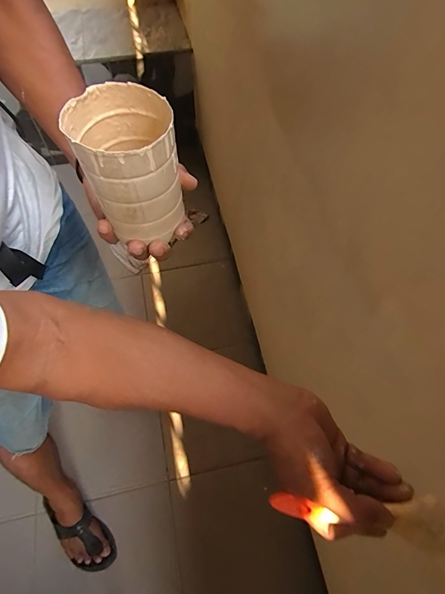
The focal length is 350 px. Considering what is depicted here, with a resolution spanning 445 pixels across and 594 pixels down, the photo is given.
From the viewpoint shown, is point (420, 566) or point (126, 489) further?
point (126, 489)

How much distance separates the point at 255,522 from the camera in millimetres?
1004

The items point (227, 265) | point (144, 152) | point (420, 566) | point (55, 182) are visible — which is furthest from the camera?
point (227, 265)

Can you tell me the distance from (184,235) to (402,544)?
2.257ft

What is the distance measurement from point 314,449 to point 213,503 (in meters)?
0.89

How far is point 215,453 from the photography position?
113.7 centimetres

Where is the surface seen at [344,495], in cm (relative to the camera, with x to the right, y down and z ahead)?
(10.4, 17.0, 29.8)

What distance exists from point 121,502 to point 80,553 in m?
0.15

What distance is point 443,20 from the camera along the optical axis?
1.139 ft

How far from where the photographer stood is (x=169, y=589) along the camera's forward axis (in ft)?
3.11

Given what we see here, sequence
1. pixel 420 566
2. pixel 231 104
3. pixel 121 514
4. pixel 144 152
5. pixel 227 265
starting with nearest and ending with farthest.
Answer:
pixel 144 152
pixel 420 566
pixel 231 104
pixel 121 514
pixel 227 265

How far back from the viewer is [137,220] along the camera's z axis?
334 millimetres

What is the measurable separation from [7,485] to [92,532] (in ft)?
1.15

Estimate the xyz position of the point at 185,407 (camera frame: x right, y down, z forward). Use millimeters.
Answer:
(-34, 103, 323)

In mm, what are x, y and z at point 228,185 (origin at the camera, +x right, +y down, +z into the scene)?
(21, -379, 1182)

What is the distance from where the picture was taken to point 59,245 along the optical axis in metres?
0.58

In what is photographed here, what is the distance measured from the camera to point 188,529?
39.63 inches

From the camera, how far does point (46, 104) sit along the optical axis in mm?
387

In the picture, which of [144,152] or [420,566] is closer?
[144,152]

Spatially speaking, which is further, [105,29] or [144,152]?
[105,29]

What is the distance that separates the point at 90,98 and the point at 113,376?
0.24 m

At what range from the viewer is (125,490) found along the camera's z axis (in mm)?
1059

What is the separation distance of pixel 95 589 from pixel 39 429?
64.1 cm
